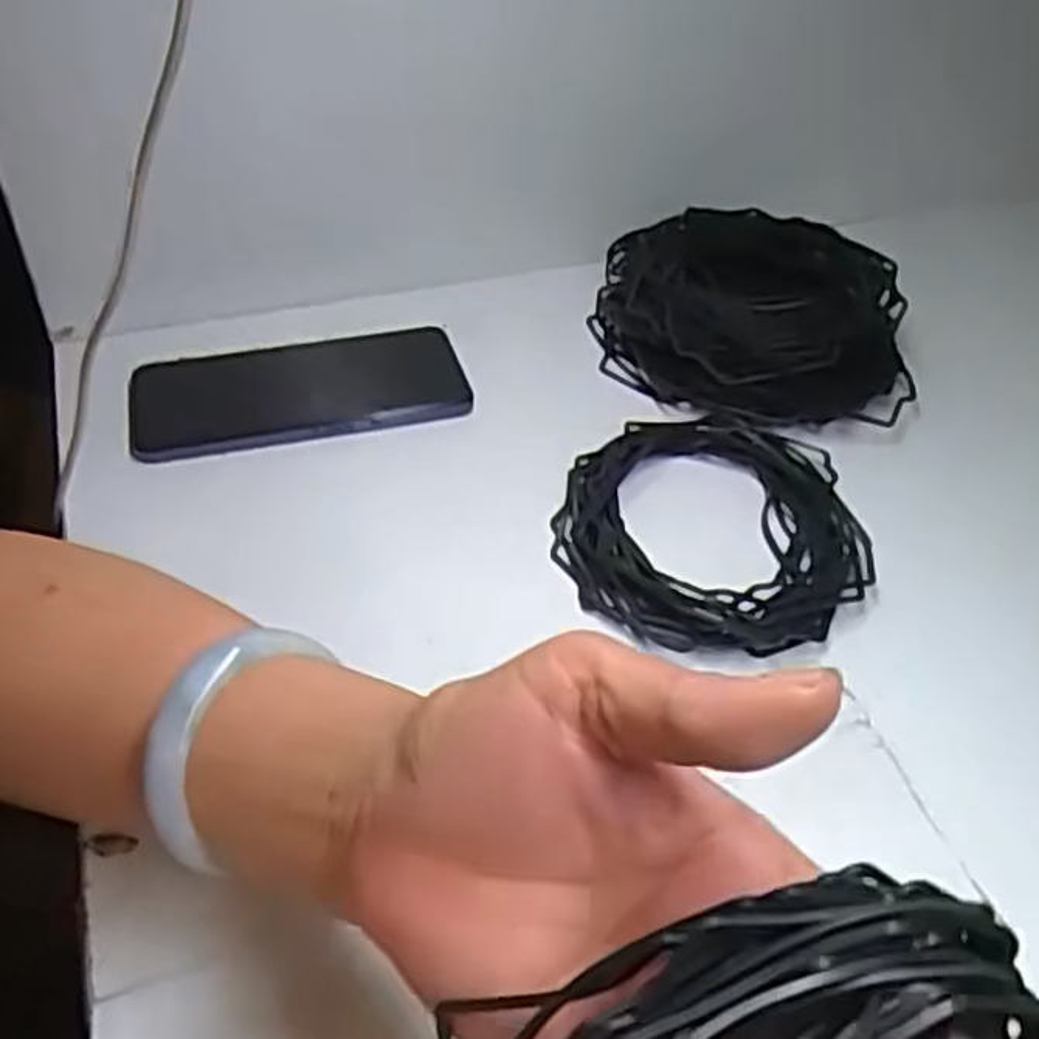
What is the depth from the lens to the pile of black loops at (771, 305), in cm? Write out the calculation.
Opposite edges: (588, 321), (913, 383)
Actual size across the line of sight ~ 18.1 cm
Size in pixels = sqrt((913 - 588)**2 + (383 - 321)**2) = 331 px
Focal length ~ 1020 px
Distance from the camera = focal length * actual size / size in pixels = 1020 * 18.1 / 331 = 55.8 cm
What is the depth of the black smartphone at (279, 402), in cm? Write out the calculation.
Opposite edges: (128, 417), (463, 370)
Actual size across the line of sight ~ 17.3 cm
Size in pixels = sqrt((463 - 128)**2 + (417 - 370)**2) = 338 px
Distance from the camera = focal length * actual size / size in pixels = 1020 * 17.3 / 338 = 52.2 cm
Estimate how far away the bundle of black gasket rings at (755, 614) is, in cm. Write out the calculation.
Opposite edges: (552, 541), (872, 543)
Actual size across the line of sight ~ 14.2 cm
Size in pixels = sqrt((872 - 552)**2 + (543 - 541)**2) = 320 px
Distance from the camera = focal length * actual size / size in pixels = 1020 * 14.2 / 320 = 45.3 cm
